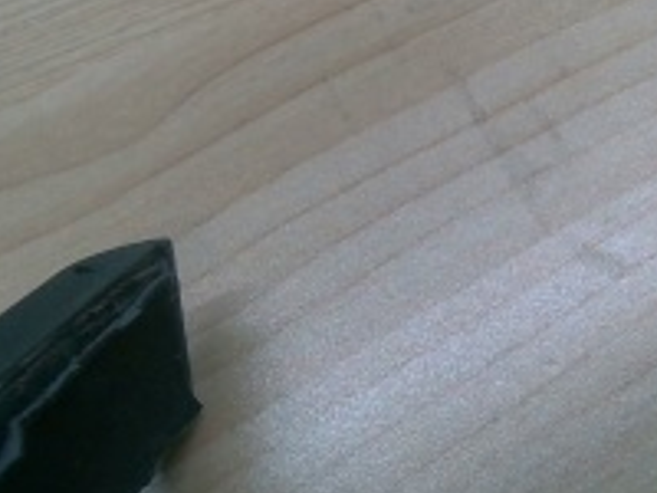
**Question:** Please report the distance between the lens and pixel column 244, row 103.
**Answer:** 12.0 cm

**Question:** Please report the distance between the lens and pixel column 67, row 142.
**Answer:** 12.3 cm

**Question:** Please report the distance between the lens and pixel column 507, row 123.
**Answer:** 11.1 cm

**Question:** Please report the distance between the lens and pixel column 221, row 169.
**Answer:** 11.7 cm

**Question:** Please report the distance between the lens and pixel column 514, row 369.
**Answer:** 9.7 cm

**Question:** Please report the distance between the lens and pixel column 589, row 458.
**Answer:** 9.1 cm

